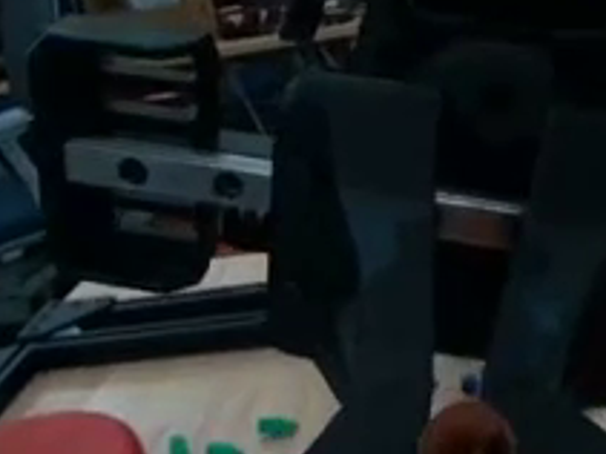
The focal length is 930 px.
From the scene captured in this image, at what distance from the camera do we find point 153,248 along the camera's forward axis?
0.213m

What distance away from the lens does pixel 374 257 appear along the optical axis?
5.91 inches

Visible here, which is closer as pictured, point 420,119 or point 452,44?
point 420,119

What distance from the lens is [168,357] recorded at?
68.8 centimetres

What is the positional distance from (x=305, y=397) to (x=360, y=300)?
458 millimetres

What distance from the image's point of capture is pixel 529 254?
0.151 meters

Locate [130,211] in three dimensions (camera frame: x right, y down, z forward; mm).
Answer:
(-38, -3, 213)

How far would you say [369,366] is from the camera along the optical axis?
0.132m

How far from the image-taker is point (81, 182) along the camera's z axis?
20.0 cm

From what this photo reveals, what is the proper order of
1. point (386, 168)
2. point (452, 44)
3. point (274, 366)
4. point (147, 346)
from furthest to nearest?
point (147, 346), point (274, 366), point (452, 44), point (386, 168)

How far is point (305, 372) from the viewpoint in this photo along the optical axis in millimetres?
622

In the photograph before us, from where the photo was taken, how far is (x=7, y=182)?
235.1 cm

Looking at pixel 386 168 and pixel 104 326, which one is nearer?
pixel 386 168

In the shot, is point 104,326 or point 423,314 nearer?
point 423,314

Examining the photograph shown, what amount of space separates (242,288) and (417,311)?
604mm

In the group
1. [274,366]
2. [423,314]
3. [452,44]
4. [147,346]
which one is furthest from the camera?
[147,346]

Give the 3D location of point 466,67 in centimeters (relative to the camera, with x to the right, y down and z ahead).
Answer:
(3.3, -3.2, 18.6)

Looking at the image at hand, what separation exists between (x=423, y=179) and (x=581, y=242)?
0.029 m

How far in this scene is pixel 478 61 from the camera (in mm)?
186

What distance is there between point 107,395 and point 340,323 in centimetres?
51.7

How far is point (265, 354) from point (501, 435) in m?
0.580

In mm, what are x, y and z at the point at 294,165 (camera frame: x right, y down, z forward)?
(-1, -11, 173)

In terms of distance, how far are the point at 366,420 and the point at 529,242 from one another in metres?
0.074
